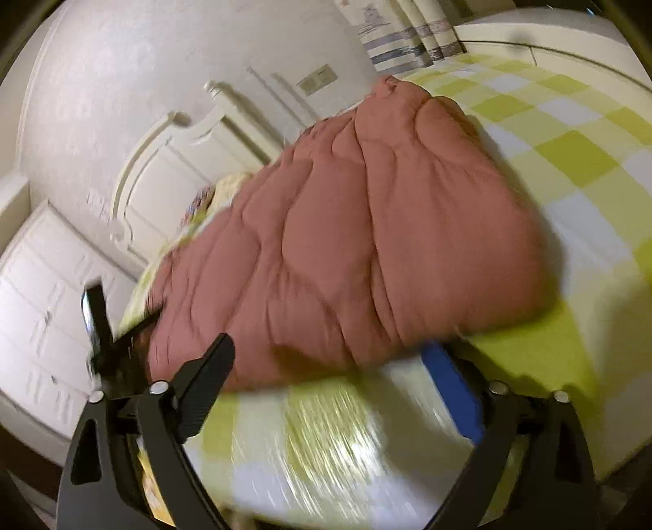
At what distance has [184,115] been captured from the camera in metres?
1.002

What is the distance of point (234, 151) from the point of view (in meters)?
1.148

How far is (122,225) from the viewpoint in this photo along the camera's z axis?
1461 mm

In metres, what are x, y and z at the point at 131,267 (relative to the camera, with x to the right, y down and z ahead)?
(-1.818, -0.040, 1.845)

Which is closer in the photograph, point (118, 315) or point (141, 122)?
point (141, 122)

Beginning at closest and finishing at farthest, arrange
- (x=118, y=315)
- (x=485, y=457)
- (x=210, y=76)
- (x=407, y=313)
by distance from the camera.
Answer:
(x=485, y=457) → (x=407, y=313) → (x=210, y=76) → (x=118, y=315)

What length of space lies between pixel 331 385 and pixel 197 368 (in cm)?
7.4

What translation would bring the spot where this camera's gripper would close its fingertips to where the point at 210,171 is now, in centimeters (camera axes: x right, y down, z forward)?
(-65.5, -59.5, 110.3)

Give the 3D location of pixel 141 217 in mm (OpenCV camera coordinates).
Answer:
(-1315, -385, 1409)

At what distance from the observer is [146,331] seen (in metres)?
0.248

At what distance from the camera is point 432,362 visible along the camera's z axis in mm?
89

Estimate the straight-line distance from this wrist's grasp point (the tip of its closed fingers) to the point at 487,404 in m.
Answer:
0.086

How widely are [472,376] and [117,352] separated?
1.109ft

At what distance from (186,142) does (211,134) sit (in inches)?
6.46

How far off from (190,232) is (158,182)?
98.1 cm

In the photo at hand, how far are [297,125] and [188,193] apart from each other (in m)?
0.775

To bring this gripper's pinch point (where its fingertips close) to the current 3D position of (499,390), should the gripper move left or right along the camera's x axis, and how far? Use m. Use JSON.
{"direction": "right", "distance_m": 0.054}

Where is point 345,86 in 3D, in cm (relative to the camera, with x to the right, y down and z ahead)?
(9.1, -87.9, 96.7)

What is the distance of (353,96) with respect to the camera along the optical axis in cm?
100.7

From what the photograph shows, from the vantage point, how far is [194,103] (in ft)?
3.157

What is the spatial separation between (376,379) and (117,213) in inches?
81.35

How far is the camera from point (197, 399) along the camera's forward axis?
72 millimetres

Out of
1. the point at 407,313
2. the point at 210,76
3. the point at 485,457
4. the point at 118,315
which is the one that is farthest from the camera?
the point at 118,315

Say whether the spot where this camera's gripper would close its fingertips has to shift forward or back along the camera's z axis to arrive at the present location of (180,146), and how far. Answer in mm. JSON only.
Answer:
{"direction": "forward", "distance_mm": 960}

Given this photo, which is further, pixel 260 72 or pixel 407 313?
pixel 260 72

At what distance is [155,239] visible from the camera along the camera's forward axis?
1.571 meters

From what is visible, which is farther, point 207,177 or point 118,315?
point 118,315
